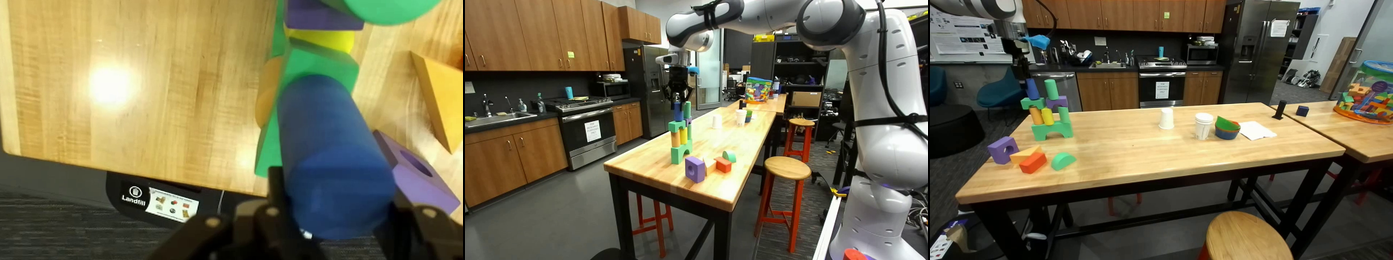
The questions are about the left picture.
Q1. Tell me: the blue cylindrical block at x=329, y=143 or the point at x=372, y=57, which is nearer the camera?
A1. the blue cylindrical block at x=329, y=143

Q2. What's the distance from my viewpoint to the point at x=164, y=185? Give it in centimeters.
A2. ~99.9 cm

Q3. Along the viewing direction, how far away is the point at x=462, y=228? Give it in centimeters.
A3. ~12.0 cm

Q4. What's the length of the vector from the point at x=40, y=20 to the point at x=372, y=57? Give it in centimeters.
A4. ~32.6 cm

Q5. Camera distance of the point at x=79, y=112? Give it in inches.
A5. ~17.1 in

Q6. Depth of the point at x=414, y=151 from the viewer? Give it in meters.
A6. ~0.411 m

